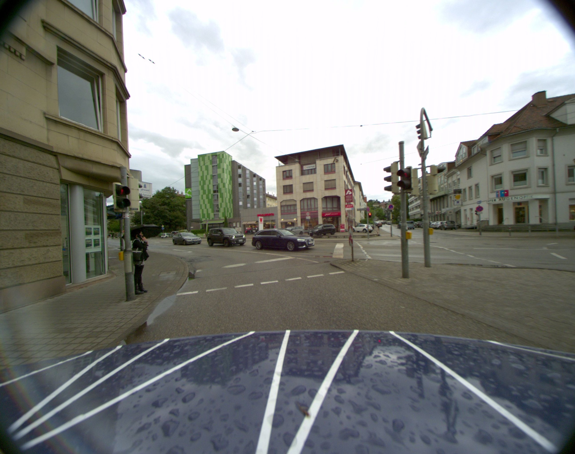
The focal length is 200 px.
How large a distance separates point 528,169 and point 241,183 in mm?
55315

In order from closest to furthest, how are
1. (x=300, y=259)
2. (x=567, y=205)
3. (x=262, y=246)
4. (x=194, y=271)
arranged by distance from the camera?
1. (x=194, y=271)
2. (x=300, y=259)
3. (x=262, y=246)
4. (x=567, y=205)

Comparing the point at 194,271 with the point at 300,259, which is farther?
the point at 300,259

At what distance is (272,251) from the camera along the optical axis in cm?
1317

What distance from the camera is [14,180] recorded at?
4283 millimetres

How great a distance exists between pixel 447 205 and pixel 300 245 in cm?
4960

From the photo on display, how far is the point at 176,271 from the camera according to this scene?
8274 mm

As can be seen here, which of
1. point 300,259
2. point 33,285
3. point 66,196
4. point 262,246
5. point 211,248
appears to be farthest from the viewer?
point 211,248

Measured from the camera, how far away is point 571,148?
2175 centimetres

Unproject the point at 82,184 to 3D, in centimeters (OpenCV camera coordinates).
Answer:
(-586, -126, 575)

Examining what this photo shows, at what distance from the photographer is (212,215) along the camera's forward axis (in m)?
54.8

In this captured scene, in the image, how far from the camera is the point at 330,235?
30014mm

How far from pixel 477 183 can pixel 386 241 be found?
77.2 feet

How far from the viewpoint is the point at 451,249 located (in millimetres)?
11468

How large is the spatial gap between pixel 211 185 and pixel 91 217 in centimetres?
5104

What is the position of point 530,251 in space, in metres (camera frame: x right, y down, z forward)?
(11.49, 1.06, 9.58)

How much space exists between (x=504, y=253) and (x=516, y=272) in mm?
4585

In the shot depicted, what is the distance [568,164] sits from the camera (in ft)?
71.7

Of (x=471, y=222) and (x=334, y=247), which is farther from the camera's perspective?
(x=471, y=222)

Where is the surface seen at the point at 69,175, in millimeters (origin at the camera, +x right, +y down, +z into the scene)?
(-5781, -1419, 5324)

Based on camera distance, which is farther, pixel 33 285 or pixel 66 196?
pixel 66 196

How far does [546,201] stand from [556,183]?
212cm

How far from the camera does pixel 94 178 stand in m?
5.79
